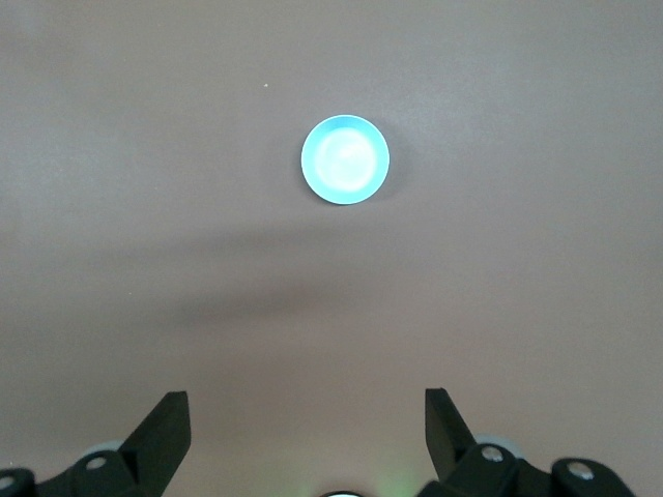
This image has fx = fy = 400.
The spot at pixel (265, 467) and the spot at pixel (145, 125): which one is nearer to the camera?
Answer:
the spot at pixel (145, 125)
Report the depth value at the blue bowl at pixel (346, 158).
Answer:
58.6 centimeters
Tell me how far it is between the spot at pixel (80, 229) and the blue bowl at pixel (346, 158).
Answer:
43.2 centimeters
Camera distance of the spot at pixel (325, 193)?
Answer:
58.6 centimeters
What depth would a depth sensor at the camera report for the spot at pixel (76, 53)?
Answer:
57.3 centimeters
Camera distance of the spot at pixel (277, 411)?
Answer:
67.5 centimeters
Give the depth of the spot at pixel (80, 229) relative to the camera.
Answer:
62.6 centimeters
